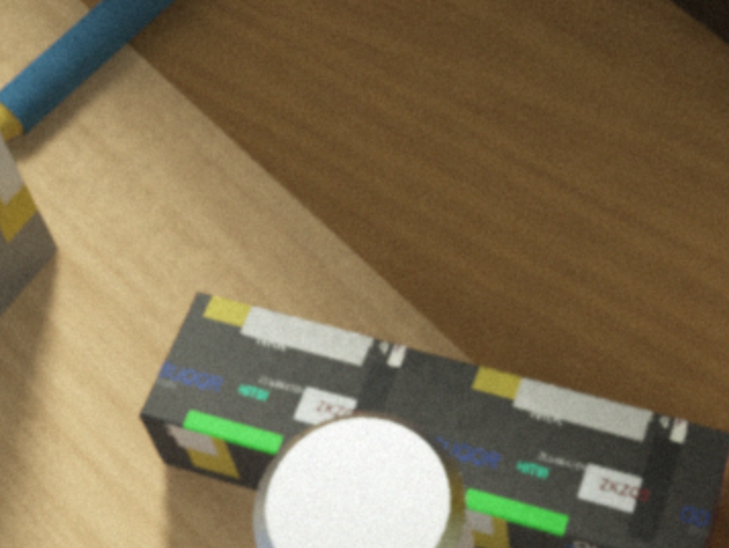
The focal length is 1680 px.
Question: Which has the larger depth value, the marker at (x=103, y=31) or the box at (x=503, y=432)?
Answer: The marker

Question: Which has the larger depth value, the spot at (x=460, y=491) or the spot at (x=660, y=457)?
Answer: The spot at (x=660, y=457)

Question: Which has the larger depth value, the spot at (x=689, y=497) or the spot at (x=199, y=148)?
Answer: The spot at (x=199, y=148)

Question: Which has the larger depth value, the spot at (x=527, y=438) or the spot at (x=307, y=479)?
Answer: The spot at (x=527, y=438)

